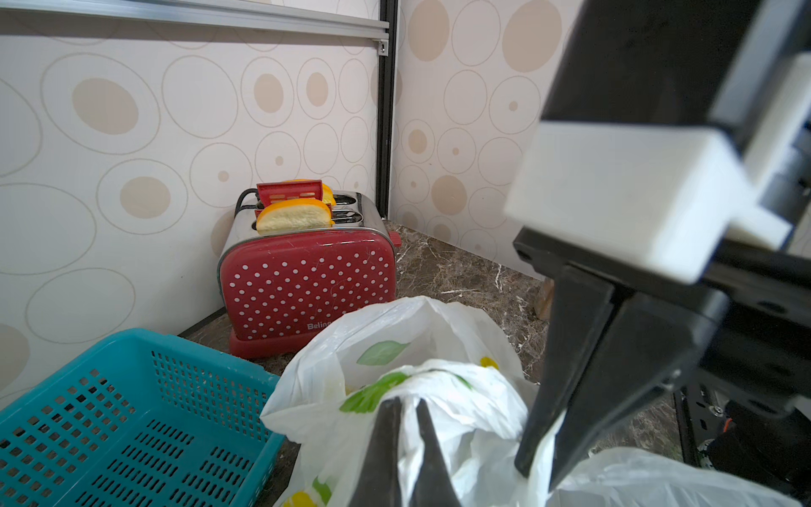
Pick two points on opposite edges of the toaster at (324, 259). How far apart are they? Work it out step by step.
Actual size ≈ 23.7 cm
Endpoints: (218, 277), (393, 248)
Size in the image = √((393 - 218)² + (277 - 248)²) = 177 px
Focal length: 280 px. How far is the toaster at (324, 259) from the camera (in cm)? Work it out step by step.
Distance from the camera = focal length × actual size / size in the image = 280 × 23.7 / 177 = 37.5 cm
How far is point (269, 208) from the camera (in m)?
0.374
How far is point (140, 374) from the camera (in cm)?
35.7
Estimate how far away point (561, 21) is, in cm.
51.0
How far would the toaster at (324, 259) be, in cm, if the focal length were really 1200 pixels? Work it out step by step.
Distance from the camera = focal length × actual size / size in the image = 1200 × 23.7 / 177 = 160.7 cm
